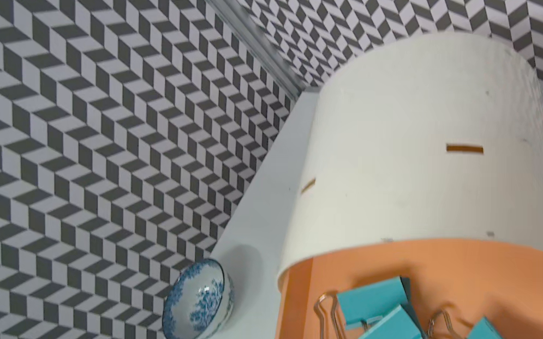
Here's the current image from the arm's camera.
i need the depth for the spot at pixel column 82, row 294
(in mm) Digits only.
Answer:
665
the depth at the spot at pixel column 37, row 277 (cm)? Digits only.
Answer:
62.7
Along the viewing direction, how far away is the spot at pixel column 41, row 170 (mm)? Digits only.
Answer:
611
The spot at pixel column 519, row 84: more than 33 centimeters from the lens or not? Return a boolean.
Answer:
false
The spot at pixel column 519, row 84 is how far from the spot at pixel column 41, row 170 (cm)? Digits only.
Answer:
62.4
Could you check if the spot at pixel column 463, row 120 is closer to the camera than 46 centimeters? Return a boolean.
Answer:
true
